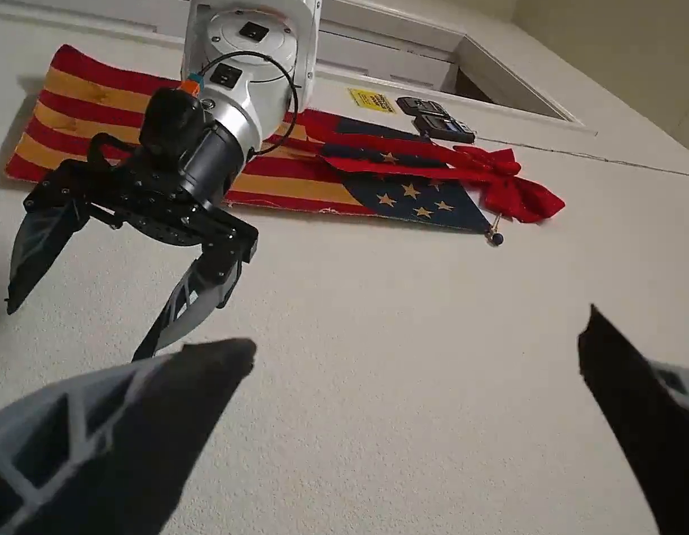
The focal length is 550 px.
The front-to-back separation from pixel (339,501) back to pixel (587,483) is 8.2 centimeters.
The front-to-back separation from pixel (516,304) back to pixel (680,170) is 81.3 centimeters.
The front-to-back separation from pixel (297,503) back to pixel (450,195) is 51.1 centimeters.
